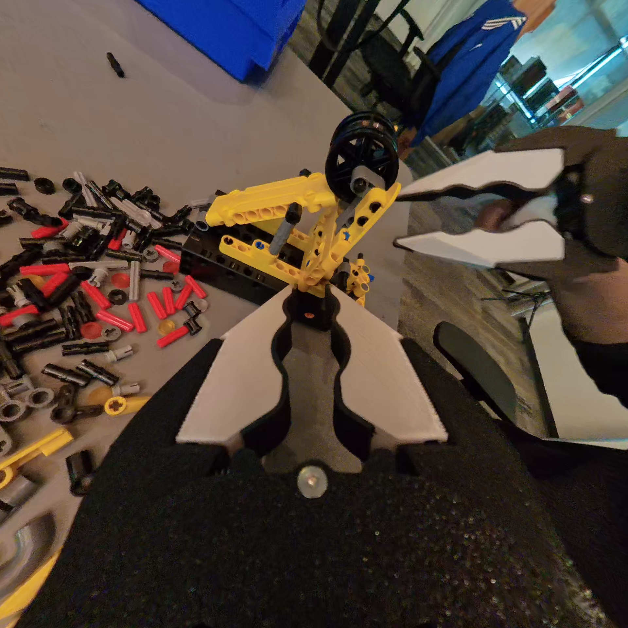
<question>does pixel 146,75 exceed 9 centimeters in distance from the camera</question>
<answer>yes</answer>
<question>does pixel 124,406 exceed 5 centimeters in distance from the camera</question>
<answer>yes</answer>
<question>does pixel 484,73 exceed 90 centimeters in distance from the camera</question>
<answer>yes</answer>
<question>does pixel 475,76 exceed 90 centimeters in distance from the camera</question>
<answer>yes</answer>
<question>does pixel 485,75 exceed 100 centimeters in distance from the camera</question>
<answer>yes</answer>
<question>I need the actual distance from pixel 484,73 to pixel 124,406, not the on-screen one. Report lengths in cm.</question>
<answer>about 230.4 centimeters</answer>
